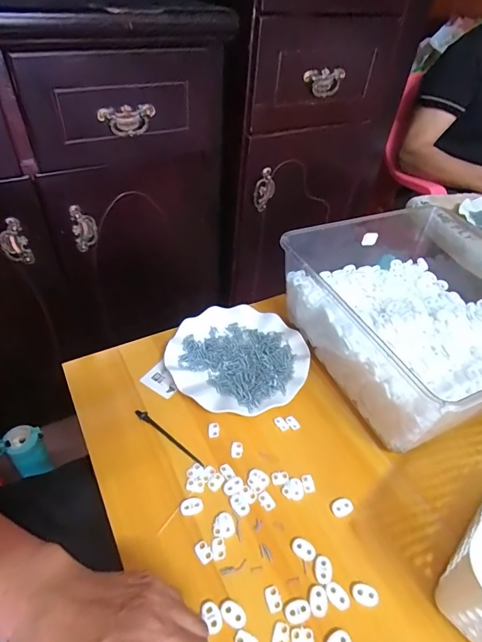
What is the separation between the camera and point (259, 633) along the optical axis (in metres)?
0.330

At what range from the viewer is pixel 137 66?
22.86 inches

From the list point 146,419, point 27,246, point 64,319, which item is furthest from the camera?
point 64,319

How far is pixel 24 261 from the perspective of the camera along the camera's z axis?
0.679 metres

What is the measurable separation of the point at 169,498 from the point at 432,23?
170.3cm

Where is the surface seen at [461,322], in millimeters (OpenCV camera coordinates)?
(302, 2, 538)

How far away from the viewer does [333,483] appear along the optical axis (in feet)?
1.403

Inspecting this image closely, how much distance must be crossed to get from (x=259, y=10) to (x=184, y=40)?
12.0 centimetres

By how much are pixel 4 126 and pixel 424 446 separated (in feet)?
2.280

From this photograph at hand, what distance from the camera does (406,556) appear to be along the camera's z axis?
1.255ft

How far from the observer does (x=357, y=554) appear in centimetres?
38.0

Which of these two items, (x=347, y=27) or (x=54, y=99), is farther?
(x=347, y=27)

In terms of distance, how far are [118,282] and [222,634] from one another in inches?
24.41

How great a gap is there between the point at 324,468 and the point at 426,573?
0.130 m

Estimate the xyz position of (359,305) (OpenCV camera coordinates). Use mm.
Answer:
(174, -23, 577)

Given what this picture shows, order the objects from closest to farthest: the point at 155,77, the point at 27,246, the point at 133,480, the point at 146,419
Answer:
the point at 133,480, the point at 146,419, the point at 155,77, the point at 27,246

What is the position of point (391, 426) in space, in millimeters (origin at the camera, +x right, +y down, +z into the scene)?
(164, 115, 429)

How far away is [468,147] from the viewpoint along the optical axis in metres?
1.119

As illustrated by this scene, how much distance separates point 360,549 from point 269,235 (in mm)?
630

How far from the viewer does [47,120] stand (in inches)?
22.33

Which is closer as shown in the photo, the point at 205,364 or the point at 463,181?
the point at 205,364

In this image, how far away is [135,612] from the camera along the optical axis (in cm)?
25.5

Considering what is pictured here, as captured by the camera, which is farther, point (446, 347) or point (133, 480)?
point (446, 347)
